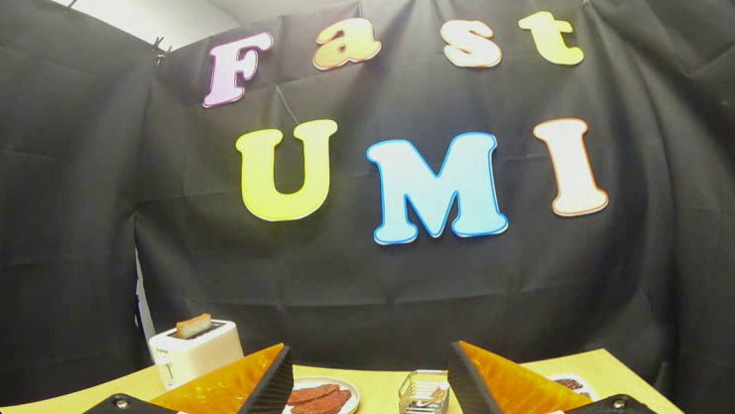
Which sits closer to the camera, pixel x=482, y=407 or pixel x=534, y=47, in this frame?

It looks like pixel x=482, y=407 is nearer.

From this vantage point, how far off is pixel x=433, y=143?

Its depth is about 782 mm.

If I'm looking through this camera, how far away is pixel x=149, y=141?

I'd say 1001 mm.

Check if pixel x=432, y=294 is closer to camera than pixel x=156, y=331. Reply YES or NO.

YES

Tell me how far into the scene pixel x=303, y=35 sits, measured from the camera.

Approximately 912 mm.

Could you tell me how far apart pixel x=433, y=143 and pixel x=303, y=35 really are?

Somewhere around 611 mm.

